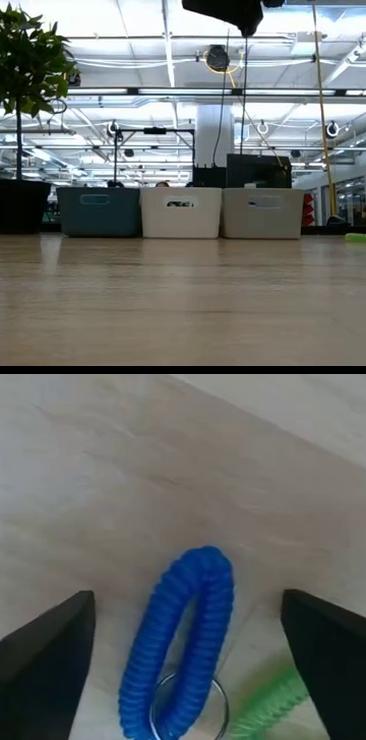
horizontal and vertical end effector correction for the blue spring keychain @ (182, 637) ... Left by 1 mm, down by 10 mm
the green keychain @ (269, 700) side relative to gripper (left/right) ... Right
